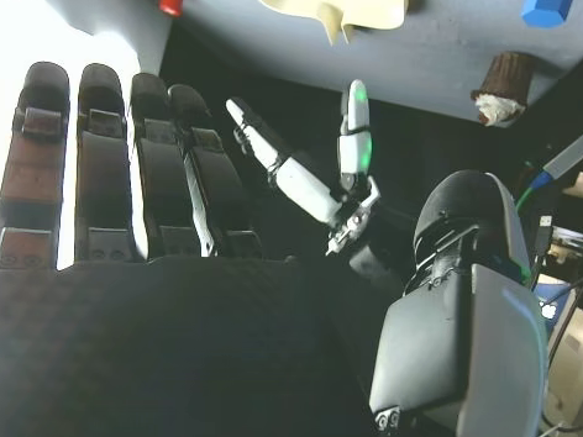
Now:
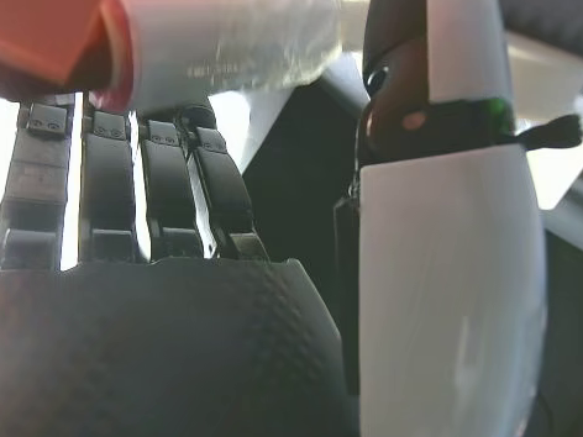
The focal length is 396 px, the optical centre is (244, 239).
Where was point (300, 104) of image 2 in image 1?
[176, 49]
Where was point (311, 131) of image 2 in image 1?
[192, 73]
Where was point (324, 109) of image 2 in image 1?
[197, 52]
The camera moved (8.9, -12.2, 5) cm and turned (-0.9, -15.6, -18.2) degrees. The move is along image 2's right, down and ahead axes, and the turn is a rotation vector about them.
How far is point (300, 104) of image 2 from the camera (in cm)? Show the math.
In image 1: (176, 49)
Lens distortion: small
Corrected for the turn = (176, 49) rotated by (0.9, 15.6, 18.2) degrees = (348, 44)
Parallax in y = 44 - 104 = -60 px
Pixels from centre = 44 - 239 = -195 px
Depth = (focal length * move down - pixels from centre * move ahead) / parallax = (396 * (-12.2) - (-195) * 5) / (-60) = (-4831.2 - (-975)) / (-60) = -3856.2 / (-60) = 64.3 cm
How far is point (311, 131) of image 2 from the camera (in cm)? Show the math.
In image 1: (192, 73)
Lens distortion: small
Corrected for the turn = (192, 73) rotated by (0.9, 15.6, 18.2) degrees = (356, 72)
Parallax in y = 72 - 131 = -59 px
Pixels from centre = 72 - 239 = -167 px
Depth = (focal length * move down - pixels from centre * move ahead) / parallax = (396 * (-12.2) - (-167) * 5) / (-59) = (-4831.2 - (-835)) / (-59) = -3996.2 / (-59) = 67.7 cm
